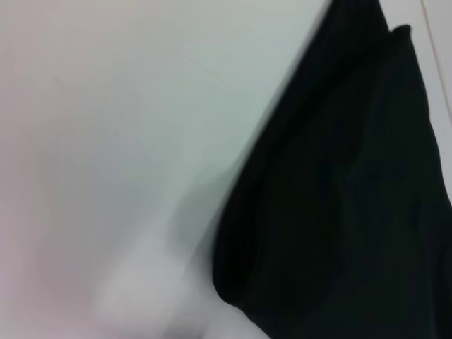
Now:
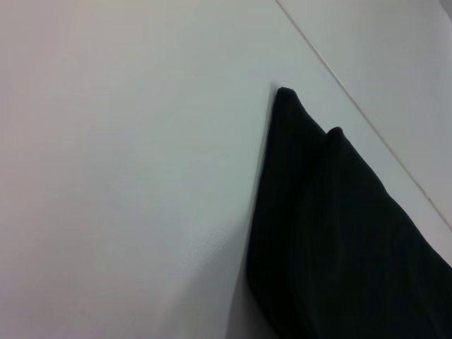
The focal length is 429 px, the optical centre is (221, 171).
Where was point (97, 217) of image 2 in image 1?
[108, 9]
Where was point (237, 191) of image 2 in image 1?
[275, 55]
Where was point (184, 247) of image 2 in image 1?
[199, 90]
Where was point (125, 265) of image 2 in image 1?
[128, 79]
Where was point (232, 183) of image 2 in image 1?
[271, 44]
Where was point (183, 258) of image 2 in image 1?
[195, 102]
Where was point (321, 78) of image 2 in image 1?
out of view
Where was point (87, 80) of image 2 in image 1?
out of view
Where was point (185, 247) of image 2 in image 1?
[200, 90]
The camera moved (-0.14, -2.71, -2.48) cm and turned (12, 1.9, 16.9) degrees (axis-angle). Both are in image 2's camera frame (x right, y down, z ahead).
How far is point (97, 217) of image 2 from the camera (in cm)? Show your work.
In image 1: (108, 9)
Lens distortion: small
Without the rotation = (108, 9) rotated by (-12, -1.9, -16.9) degrees = (70, 143)
Shift in y = 143 − 217 = -74 px
Pixels from centre = 143 − 171 = -28 px
Depth = (focal length × move down − pixels from centre × move ahead) ÷ shift = (429 × (-2.71) − (-28) × (-2.48)) ÷ (-74) = (-1162.59 − 69.44) ÷ (-74) = -1232.03 ÷ (-74) = 16.6 cm
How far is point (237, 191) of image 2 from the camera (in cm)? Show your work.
In image 1: (275, 55)
Lens distortion: small
Without the rotation = (275, 55) rotated by (-12, -1.9, -16.9) degrees = (237, 138)
Shift in y = 138 − 191 = -53 px
Pixels from centre = 138 − 171 = -33 px
Depth = (focal length × move down − pixels from centre × move ahead) ÷ shift = (429 × (-2.71) − (-33) × (-2.48)) ÷ (-53) = (-1162.59 − 81.84) ÷ (-53) = -1244.43 ÷ (-53) = 23.5 cm
